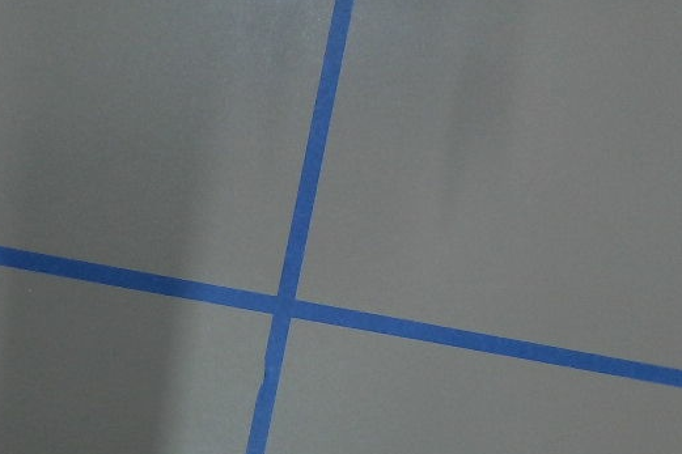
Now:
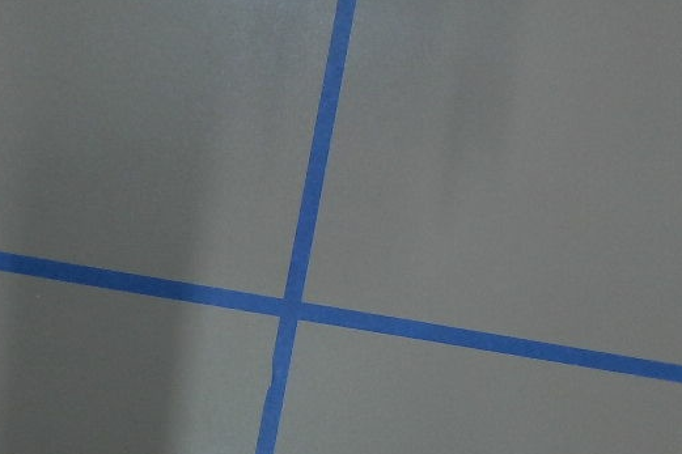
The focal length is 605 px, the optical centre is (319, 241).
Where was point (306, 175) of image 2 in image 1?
[302, 173]
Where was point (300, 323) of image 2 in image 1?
[293, 321]
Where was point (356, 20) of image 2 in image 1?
[354, 16]
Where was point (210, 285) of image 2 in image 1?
[203, 282]
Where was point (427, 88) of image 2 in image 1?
[425, 86]
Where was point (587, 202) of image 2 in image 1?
[584, 203]
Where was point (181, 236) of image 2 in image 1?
[174, 231]
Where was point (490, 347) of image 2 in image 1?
[484, 348]
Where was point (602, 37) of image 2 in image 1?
[602, 37]
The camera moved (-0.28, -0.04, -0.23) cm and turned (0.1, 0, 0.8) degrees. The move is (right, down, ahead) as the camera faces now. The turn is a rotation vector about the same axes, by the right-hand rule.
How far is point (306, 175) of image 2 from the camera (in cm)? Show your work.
In image 1: (302, 173)
Lens distortion: small
Without the rotation = (302, 173) rotated by (-0.1, 0, -0.8) degrees = (301, 174)
Disparity in x = 301 − 306 = -5 px, too small to triangulate
Depth ≈ 33.7 cm
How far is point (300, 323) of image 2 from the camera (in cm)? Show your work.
In image 1: (293, 321)
Lens distortion: small
Without the rotation = (293, 321) rotated by (-0.1, 0, -0.8) degrees = (294, 322)
Disparity in x = 294 − 300 = -6 px, too small to triangulate
Depth ≈ 33.8 cm
